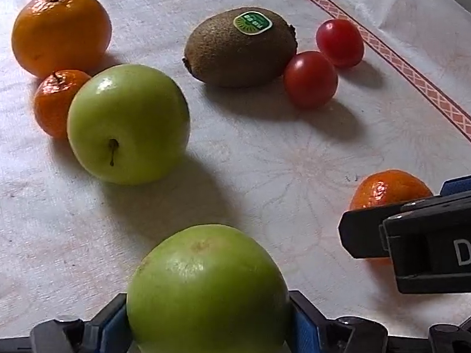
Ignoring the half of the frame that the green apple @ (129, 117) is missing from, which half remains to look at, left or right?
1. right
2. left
2
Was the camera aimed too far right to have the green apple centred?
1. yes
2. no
1
